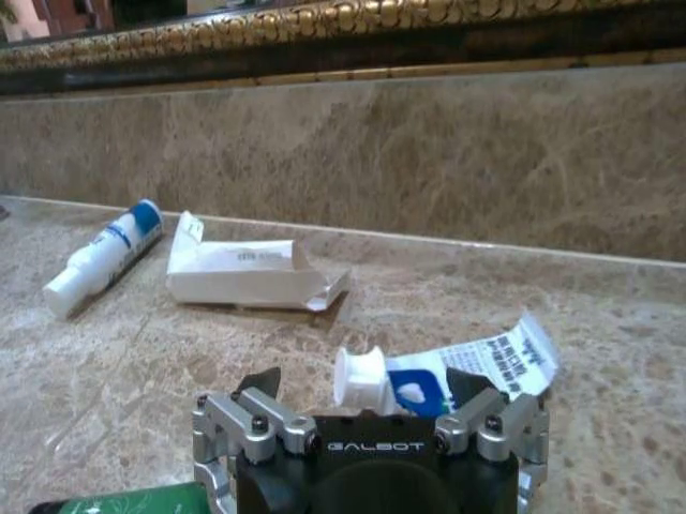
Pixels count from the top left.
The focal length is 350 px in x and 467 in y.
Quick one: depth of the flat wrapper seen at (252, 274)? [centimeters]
29.1 cm
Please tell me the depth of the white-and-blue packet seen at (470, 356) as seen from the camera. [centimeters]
24.7 cm
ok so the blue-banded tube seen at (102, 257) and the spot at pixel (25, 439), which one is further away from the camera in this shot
the blue-banded tube seen at (102, 257)
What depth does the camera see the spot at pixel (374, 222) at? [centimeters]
37.9 cm
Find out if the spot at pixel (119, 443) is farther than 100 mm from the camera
yes
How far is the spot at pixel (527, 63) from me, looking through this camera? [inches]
11.0 in
